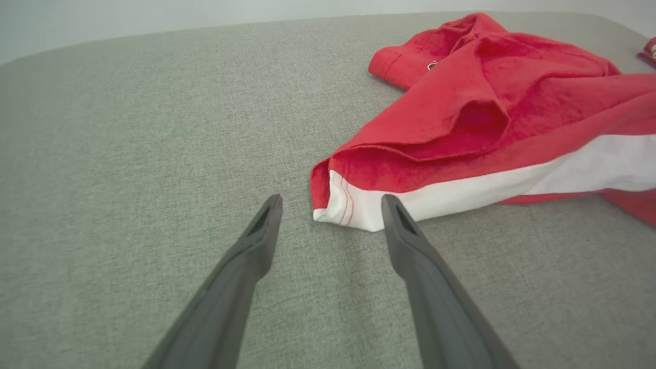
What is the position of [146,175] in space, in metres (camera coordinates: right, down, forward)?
(-0.114, -0.001, 0.157)

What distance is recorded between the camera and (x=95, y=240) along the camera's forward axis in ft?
0.437

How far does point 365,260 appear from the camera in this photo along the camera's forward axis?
0.134m

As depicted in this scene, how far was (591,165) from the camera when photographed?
137mm

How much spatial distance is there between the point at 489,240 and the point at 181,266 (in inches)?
6.74

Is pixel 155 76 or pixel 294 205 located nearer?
pixel 294 205

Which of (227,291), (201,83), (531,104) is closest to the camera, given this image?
(227,291)

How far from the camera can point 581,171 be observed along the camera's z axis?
5.46 inches

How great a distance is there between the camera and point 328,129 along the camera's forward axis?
0.600ft

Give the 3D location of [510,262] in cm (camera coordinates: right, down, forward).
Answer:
(10.4, 4.8, 13.8)

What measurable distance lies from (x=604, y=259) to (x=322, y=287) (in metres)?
0.172

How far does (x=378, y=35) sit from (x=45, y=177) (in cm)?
31.8

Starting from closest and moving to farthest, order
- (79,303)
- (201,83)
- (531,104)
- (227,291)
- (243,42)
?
1. (227,291)
2. (79,303)
3. (531,104)
4. (201,83)
5. (243,42)

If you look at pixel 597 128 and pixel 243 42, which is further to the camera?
pixel 243 42

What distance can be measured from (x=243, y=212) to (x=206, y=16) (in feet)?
1.449

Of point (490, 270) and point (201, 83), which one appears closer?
point (490, 270)

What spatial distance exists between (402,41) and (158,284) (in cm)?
29.9

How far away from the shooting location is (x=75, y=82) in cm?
22.3

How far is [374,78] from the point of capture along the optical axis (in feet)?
0.722

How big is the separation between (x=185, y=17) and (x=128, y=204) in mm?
419

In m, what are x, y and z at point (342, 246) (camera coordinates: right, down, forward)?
(0.009, 0.038, 0.137)

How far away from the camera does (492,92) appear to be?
15.8 centimetres

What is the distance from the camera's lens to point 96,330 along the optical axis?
111 millimetres
